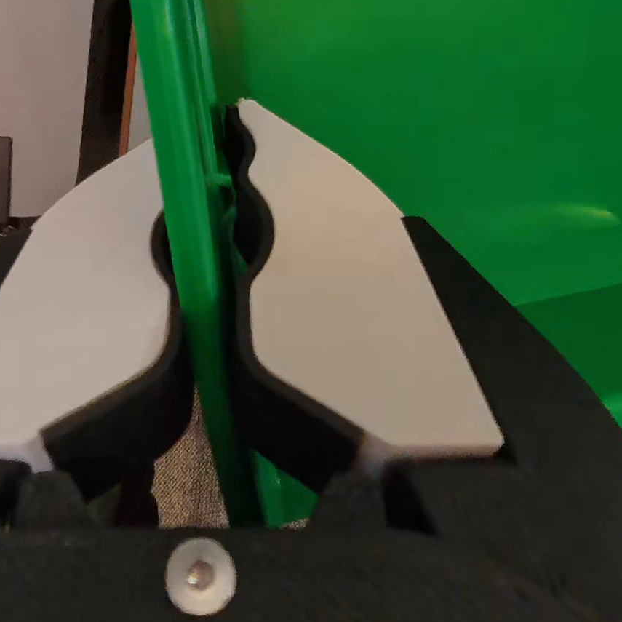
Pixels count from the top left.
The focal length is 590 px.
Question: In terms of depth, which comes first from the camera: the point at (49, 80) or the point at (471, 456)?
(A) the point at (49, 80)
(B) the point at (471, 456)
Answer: (B)

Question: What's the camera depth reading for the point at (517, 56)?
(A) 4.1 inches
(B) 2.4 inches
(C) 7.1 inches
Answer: (C)

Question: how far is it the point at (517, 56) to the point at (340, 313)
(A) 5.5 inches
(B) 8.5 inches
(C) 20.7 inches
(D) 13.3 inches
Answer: (A)

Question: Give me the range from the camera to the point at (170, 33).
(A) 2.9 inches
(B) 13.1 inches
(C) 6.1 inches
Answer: (A)

